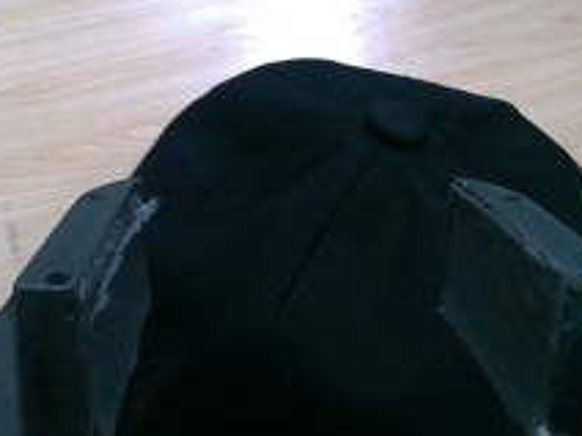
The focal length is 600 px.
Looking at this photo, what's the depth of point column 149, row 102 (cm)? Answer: 31.4 centimeters
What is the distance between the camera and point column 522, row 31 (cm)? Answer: 40.2 centimeters
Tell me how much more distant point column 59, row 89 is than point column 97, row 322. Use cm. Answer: 24.2 centimeters
